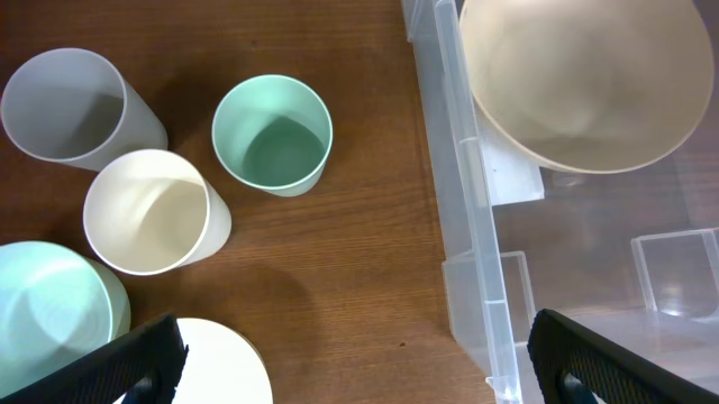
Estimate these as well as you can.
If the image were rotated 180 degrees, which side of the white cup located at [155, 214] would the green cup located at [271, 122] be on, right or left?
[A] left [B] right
[A]

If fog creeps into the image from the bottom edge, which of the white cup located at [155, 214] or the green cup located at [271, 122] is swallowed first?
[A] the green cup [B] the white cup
[B]

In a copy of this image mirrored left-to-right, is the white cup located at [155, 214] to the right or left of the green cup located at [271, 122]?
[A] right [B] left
[A]

